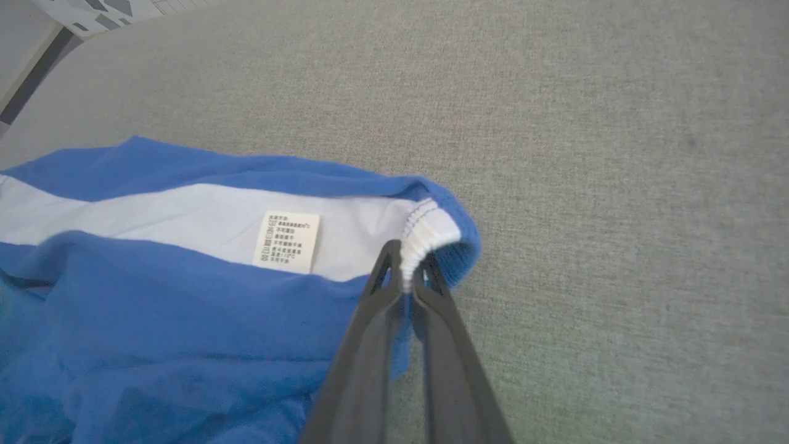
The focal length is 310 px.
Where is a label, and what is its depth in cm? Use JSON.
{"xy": [288, 242], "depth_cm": 13.7}
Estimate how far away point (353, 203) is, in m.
0.14
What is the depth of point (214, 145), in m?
0.20
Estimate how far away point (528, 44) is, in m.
0.17
